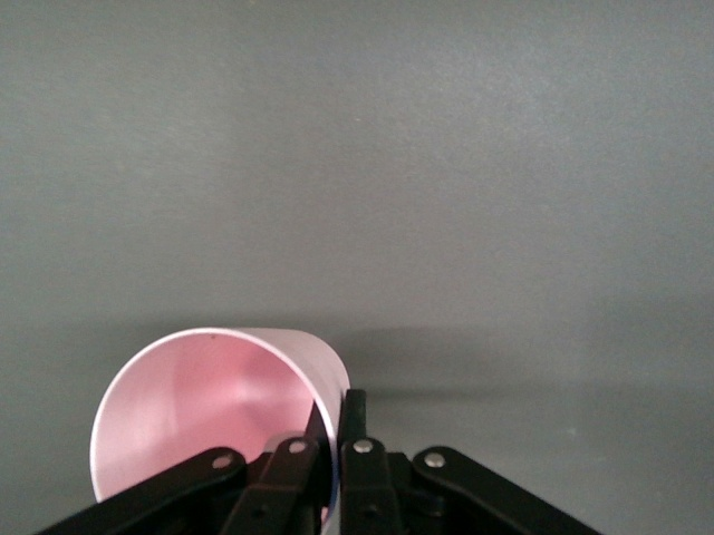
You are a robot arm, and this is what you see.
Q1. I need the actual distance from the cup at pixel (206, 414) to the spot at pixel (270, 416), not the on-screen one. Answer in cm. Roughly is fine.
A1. 3 cm

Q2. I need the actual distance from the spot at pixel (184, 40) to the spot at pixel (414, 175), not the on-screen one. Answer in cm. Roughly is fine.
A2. 15 cm

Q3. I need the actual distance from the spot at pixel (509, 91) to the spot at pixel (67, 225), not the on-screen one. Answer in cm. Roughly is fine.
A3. 26 cm

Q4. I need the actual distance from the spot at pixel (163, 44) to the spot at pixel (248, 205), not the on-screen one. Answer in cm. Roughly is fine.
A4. 10 cm

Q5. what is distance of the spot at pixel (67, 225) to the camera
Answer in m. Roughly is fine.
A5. 0.25 m

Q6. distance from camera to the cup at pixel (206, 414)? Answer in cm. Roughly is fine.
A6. 19 cm

